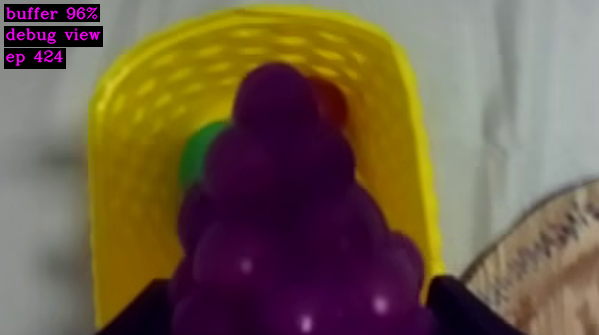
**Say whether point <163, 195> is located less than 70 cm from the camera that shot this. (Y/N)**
Y

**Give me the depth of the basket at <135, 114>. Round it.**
approx. 34 cm

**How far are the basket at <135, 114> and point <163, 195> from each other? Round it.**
approx. 6 cm

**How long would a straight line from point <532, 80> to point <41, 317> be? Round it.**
approx. 45 cm

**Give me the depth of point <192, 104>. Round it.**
approx. 38 cm

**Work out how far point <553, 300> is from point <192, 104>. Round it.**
approx. 31 cm

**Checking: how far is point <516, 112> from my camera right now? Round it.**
approx. 41 cm

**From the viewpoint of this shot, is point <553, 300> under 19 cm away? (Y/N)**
N

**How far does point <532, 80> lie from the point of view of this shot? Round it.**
approx. 41 cm

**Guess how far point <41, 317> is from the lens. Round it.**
approx. 40 cm

